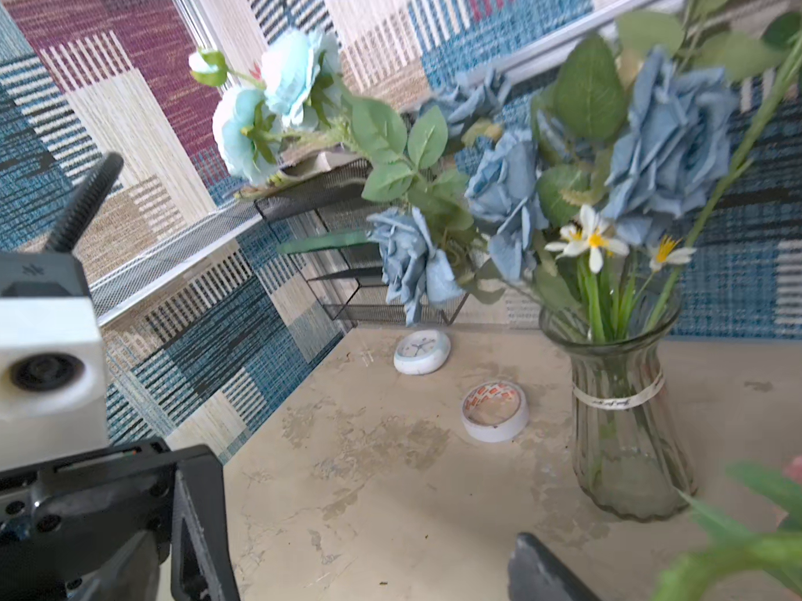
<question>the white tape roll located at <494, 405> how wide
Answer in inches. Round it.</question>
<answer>3</answer>
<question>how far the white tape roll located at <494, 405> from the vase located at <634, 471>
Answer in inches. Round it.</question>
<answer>8</answer>
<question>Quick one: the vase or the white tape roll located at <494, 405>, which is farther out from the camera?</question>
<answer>white tape roll</answer>
